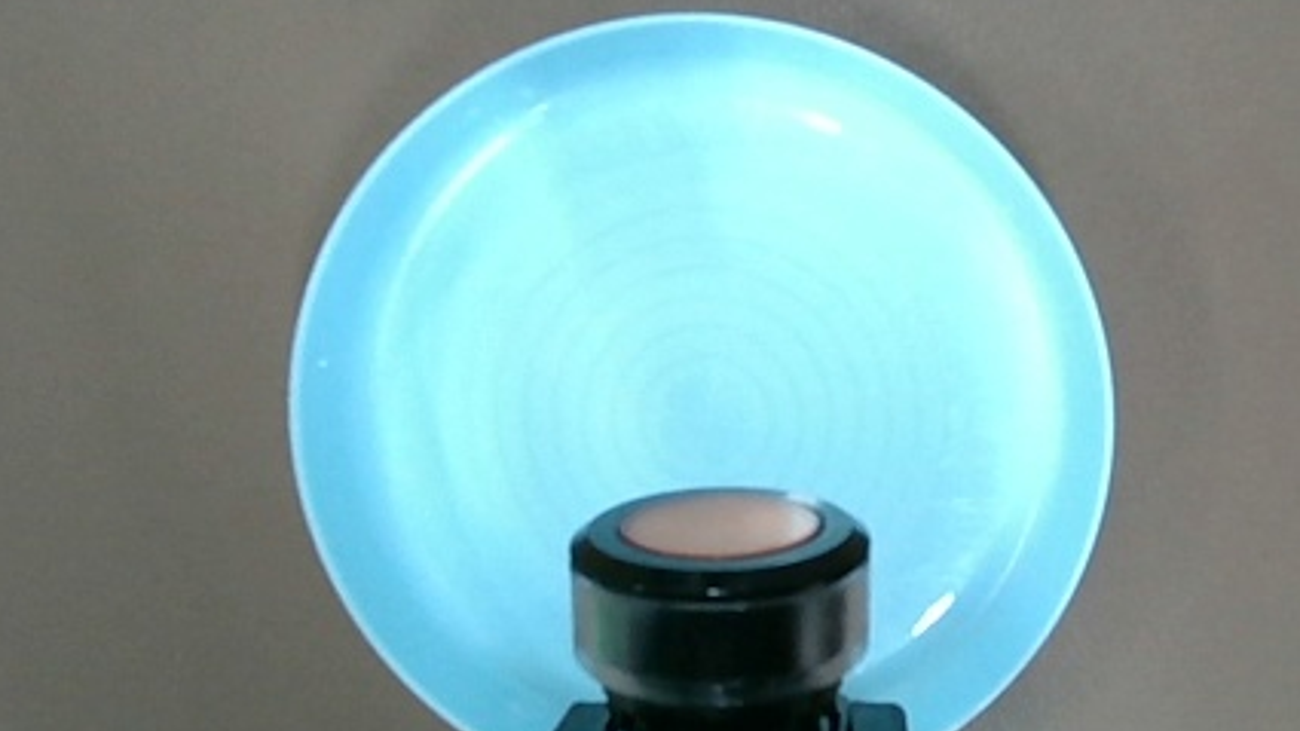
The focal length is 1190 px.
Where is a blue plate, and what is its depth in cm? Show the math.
Position in the image: (674, 252)
Endpoints: (290, 399), (1110, 374)
Size in the image = sqrt((1110 - 290)^2 + (399 - 374)^2) = 820 px
Physical size: about 18.6 cm
Depth = focal length * physical size / size in the image = 1190 * 18.6 / 820 = 27.0 cm
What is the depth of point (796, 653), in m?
0.131
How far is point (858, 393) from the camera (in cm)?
28.1
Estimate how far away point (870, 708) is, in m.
0.159
